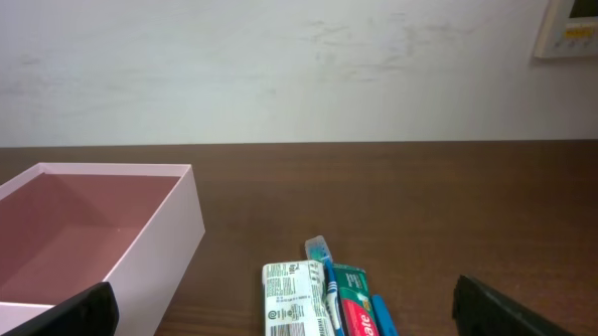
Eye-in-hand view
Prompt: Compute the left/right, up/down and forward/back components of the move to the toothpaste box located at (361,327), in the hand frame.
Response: Should be 70 mm to the right, 141 mm down and 114 mm forward.

